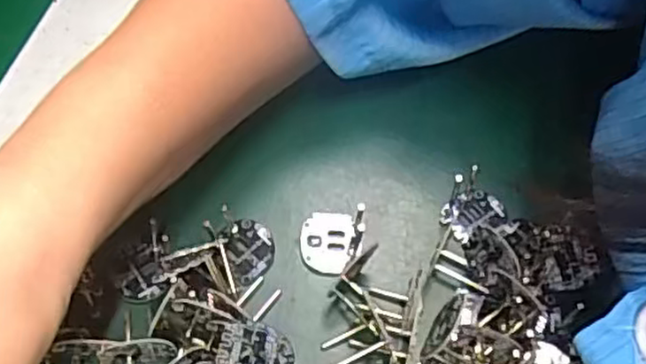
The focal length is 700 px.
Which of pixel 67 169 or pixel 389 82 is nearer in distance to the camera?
pixel 67 169

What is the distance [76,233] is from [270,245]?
9.0 cm

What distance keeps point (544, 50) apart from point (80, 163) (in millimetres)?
192

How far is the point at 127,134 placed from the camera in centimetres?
19.5

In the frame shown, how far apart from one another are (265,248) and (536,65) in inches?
5.27

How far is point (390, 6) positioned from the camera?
0.910 ft

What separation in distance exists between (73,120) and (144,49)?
33 millimetres

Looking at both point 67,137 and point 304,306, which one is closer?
point 67,137

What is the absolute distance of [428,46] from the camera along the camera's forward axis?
0.286 meters

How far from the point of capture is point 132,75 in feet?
0.661

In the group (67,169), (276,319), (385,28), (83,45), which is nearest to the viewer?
(67,169)

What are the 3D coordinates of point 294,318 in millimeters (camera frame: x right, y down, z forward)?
(-10, 48, 247)

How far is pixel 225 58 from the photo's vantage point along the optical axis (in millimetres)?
221

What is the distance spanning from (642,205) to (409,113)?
104mm

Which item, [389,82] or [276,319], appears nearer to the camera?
[276,319]

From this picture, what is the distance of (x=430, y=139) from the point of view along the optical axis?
0.951ft

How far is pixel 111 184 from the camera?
18.8cm

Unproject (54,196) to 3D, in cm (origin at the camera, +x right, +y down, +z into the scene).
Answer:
(-6.9, 0.4, 17.5)

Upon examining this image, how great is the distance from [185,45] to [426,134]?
0.117 meters

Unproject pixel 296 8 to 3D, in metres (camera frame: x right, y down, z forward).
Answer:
(-0.009, -0.061, 0.241)

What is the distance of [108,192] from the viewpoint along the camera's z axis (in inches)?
7.37

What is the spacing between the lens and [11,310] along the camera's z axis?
15.9 centimetres

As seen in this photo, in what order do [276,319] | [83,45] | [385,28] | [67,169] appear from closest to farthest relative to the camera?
[67,169] → [276,319] → [385,28] → [83,45]
